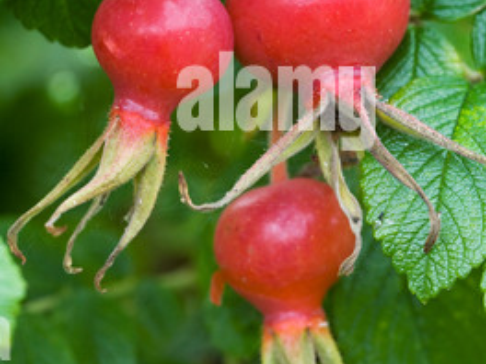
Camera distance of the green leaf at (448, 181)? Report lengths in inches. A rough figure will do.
8 inches
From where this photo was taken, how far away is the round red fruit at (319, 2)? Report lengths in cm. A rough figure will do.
21 centimeters
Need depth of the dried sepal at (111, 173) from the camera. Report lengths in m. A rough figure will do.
0.20 meters
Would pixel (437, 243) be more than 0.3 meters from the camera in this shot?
no
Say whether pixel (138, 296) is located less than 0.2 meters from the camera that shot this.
no
